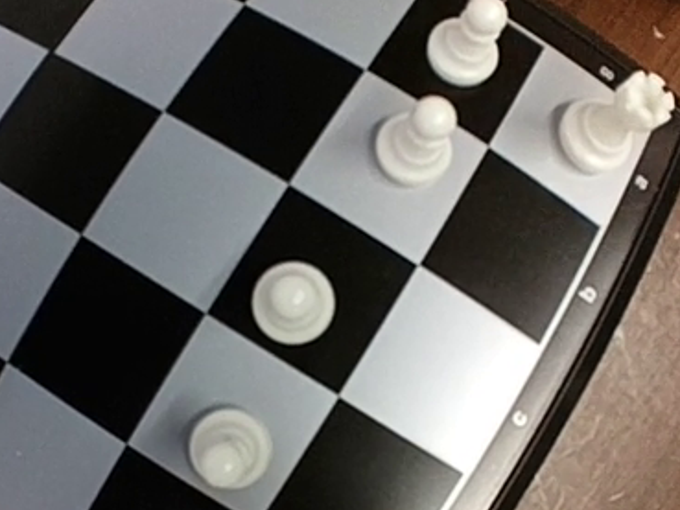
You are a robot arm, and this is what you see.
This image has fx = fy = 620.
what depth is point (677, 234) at I'd say 15.3 cm.
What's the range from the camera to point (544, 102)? Approximately 13.7 cm.
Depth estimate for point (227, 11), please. Around 13.3 cm.
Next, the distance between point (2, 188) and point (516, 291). About 11.4 cm apart.
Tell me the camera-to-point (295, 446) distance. Maybe 12.0 cm.
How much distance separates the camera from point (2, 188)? It's 12.2 cm away.
